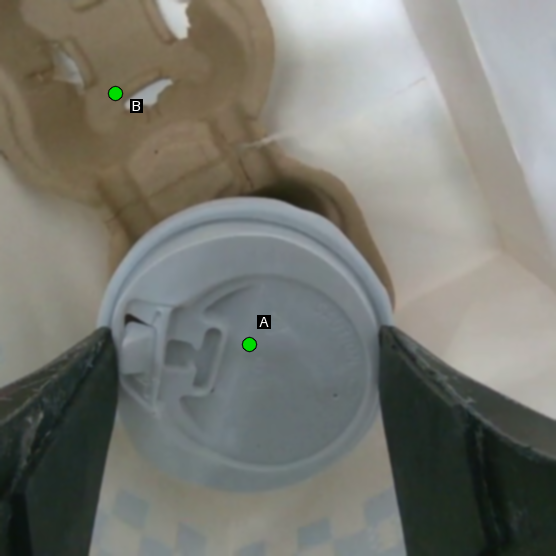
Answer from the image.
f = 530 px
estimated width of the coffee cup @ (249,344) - 2.9 inches
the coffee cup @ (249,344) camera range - 5.5 inches
